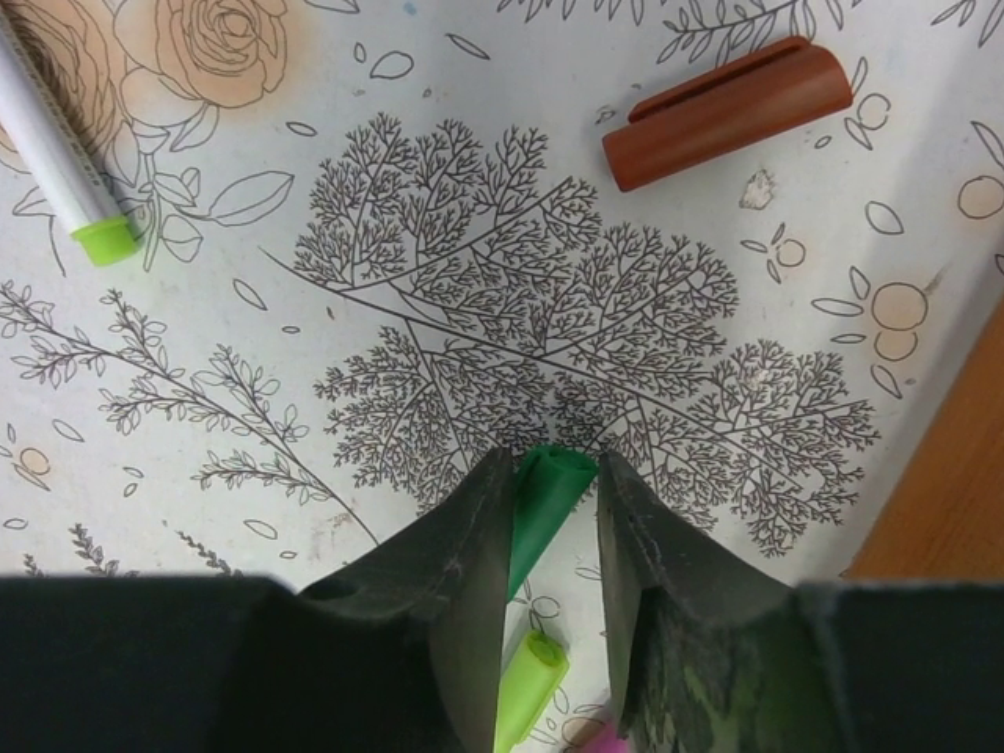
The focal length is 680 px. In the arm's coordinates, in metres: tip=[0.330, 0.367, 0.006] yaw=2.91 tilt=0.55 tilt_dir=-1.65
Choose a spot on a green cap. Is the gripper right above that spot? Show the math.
Green cap: at (535, 670)
Going straight down, the gripper lands at: (554, 463)
Error right in the image ≈ -0.004 m
Error up in the image ≈ -0.053 m
Image right, in the arm's axes = (cos(yaw), sin(yaw)) = (cos(2.91), sin(2.91)) = (-0.973, 0.230)
Image up, in the arm's axes = (-sin(yaw), cos(yaw)) = (-0.230, -0.973)
Move = error right × image right + error up × image up = -0.004 × (-0.973, 0.230) + (-0.053) × (-0.230, -0.973) = (0.016, 0.051) m
Target = tip + move = (0.330, 0.367) + (0.016, 0.051) = (0.346, 0.418) m
Distance to move = √(0.016² + 0.051²) = 0.053 m
Lined up (within 0.02 m)? 0.053 ≥ 0.02, so no
